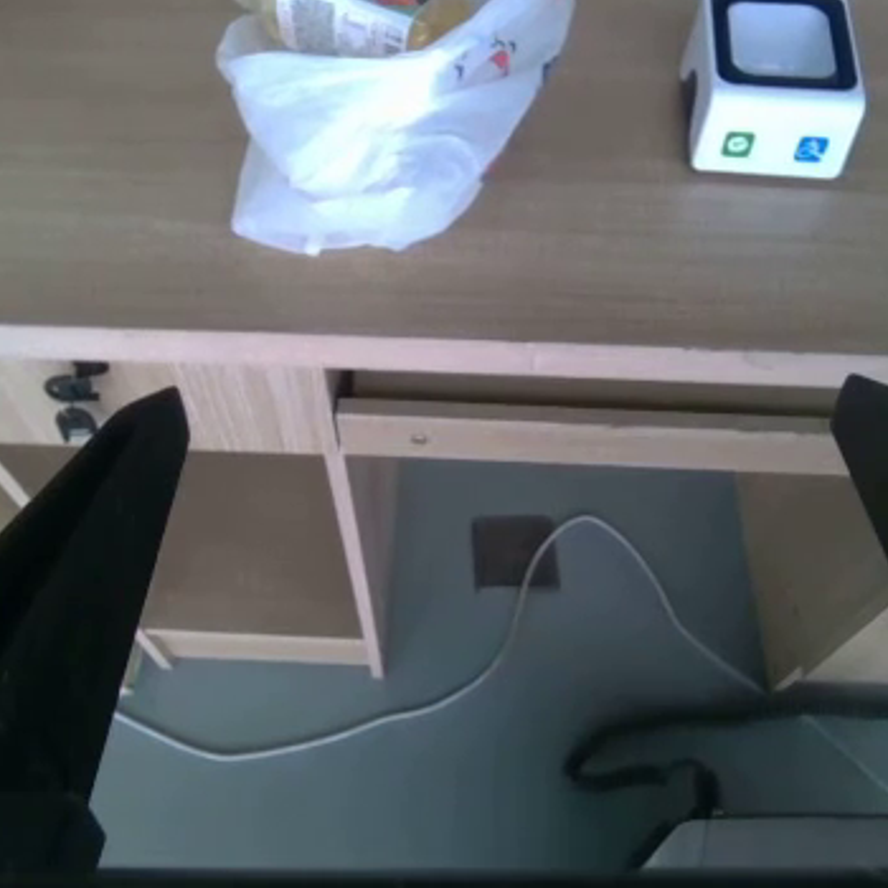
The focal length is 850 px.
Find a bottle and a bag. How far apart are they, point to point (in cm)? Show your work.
Bottle: pixel (353, 29), depth ≈ 53.5 cm
Bag: pixel (381, 135), depth ≈ 39.9 cm
Offset across the image ≈ 12.2 cm
Depth offset = 53.5 - 39.9 = 13.6 cm
Straight-line distance = √(offset across the image² + depth offset²) = √(12.2² + 13.6²) = 18.3 cm
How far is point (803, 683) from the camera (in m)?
1.04
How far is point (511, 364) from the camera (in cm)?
46.3
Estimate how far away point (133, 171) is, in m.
0.53
